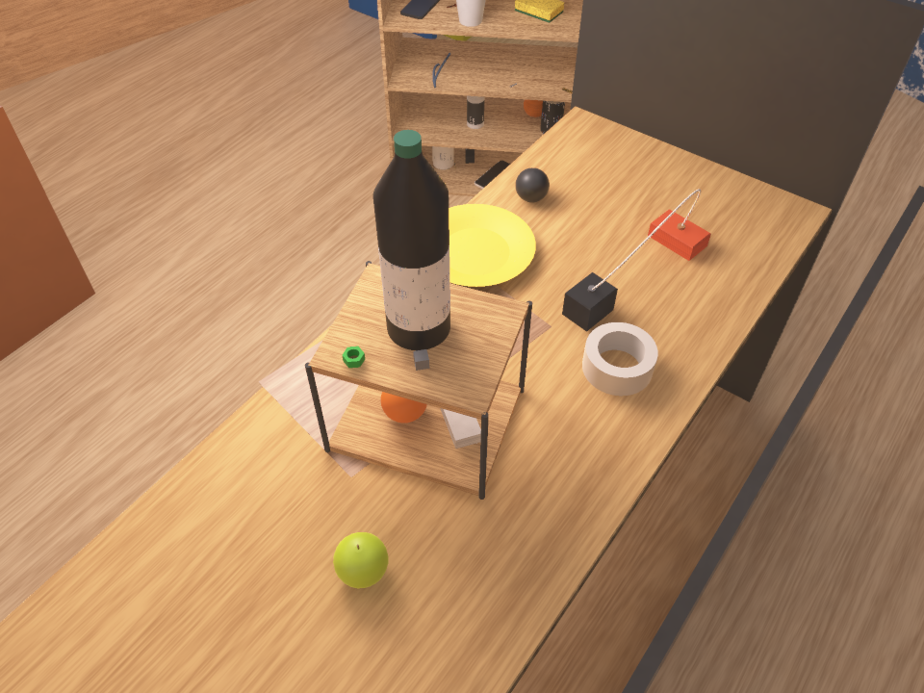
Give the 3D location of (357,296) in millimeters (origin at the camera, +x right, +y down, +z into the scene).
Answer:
(-149, -71, 1165)

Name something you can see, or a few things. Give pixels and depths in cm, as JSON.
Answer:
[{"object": "cube", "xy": [421, 359], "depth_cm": 106.8}, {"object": "plate", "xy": [487, 244], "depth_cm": 153.0}]

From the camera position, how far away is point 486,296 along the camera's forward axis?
1.165 m

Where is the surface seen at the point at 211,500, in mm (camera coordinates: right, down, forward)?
(-365, 224, 1191)

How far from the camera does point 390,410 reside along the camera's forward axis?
1.223 metres

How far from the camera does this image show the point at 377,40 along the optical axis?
3195 millimetres

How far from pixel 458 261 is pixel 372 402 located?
0.353m

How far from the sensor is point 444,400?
3.440 ft

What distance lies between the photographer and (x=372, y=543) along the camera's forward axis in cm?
107.9

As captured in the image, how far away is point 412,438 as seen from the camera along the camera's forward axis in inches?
48.97

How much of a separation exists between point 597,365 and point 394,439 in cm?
33.9

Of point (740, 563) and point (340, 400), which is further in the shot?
point (740, 563)

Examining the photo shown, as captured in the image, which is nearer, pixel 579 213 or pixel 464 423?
pixel 464 423

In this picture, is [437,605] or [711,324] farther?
[711,324]

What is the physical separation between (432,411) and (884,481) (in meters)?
1.256

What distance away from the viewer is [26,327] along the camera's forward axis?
218.2 cm

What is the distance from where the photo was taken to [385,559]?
3.554 feet

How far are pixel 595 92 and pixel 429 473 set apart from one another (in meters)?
0.984
